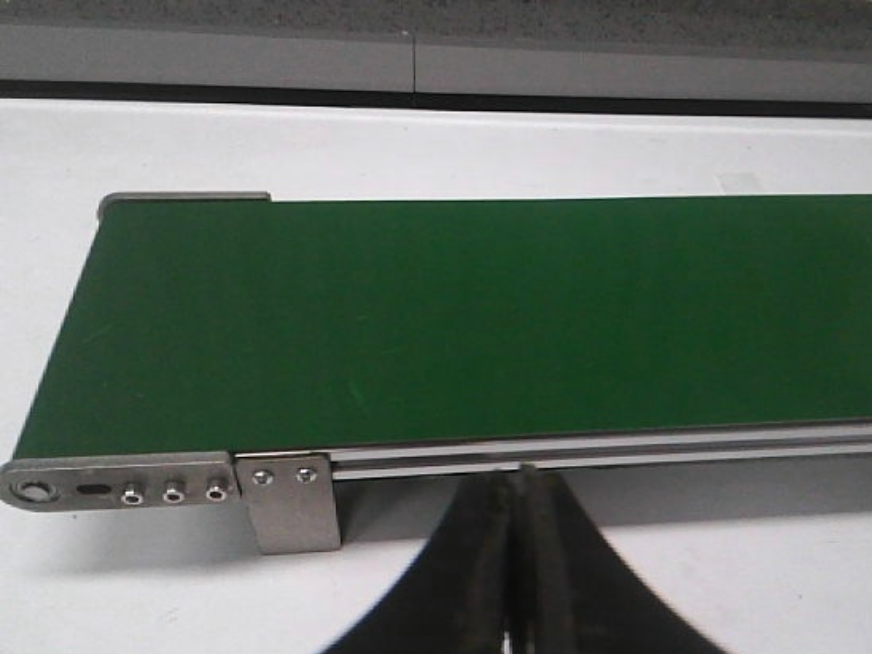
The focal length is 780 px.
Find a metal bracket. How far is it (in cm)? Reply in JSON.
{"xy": [288, 489], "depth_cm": 29.8}
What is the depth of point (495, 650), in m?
0.076
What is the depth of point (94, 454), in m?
0.279
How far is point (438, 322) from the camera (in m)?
0.338
